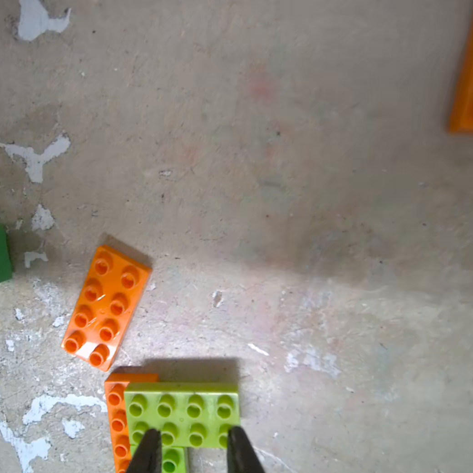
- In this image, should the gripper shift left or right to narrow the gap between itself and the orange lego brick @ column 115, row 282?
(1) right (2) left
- 2
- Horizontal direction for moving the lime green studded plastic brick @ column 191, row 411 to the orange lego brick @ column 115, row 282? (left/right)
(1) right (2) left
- 2
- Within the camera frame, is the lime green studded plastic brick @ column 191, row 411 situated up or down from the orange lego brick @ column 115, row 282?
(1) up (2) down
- 2
